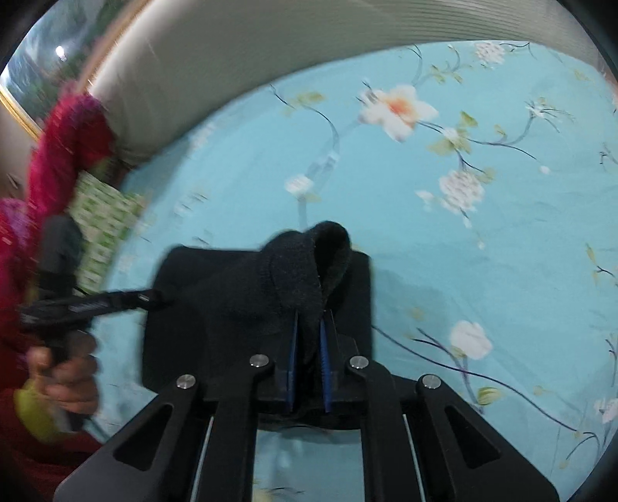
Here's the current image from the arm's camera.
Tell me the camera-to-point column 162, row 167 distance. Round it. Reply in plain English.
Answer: I'd say 46 cm.
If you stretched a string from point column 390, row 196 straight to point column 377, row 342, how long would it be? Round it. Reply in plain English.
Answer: approx 13 cm
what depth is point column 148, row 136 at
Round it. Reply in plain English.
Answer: 45 cm or so.
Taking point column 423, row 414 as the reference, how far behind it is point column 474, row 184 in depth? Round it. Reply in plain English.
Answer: My estimate is 12 cm.
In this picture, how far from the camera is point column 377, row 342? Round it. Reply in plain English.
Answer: Point column 377, row 342 sits about 16 cm away.
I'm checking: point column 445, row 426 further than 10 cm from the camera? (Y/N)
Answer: N
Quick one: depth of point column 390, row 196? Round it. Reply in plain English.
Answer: Around 21 cm.
